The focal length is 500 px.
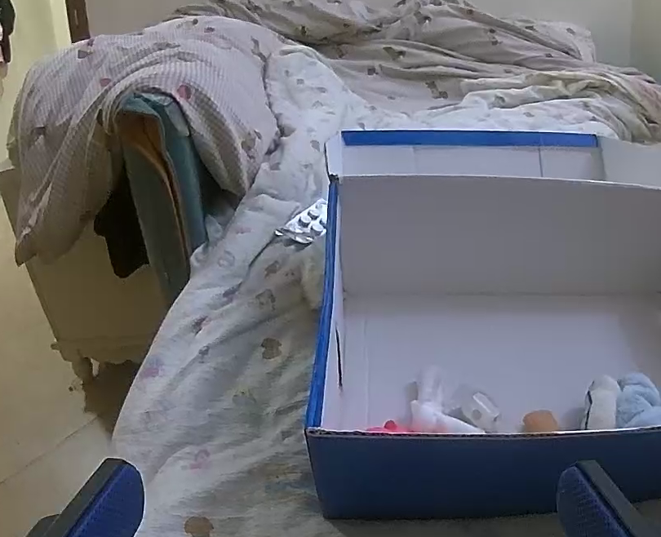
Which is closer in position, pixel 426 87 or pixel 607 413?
pixel 607 413

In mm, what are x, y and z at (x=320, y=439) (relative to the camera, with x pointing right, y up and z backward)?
(-5, -81, -228)

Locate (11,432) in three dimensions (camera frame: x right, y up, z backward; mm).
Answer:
(-789, -379, -1007)

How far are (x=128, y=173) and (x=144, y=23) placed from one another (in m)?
1.274

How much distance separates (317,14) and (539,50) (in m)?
0.706

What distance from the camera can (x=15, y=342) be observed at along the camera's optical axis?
1.324 m

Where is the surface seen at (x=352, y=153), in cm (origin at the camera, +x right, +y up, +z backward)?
(2.6, 14.3, -61.2)

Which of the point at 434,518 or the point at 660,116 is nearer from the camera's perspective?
the point at 434,518

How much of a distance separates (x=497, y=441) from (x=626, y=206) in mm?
276

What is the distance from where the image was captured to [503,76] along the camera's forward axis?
1.310m

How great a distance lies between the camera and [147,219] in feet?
2.159

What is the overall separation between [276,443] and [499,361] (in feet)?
0.624

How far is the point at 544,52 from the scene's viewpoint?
4.421ft

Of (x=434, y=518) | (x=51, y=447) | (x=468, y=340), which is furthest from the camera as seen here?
(x=51, y=447)

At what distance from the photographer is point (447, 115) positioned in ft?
3.703

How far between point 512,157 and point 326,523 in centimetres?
48.7

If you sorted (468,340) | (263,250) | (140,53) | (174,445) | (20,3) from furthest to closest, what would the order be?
(20,3) > (140,53) > (263,250) > (468,340) > (174,445)

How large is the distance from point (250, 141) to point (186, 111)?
13.1cm

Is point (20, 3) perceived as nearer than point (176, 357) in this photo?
No

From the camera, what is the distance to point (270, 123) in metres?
0.859

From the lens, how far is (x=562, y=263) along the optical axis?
42.3 cm

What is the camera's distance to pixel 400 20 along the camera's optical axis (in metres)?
1.486

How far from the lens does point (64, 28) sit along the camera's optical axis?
10.451 feet
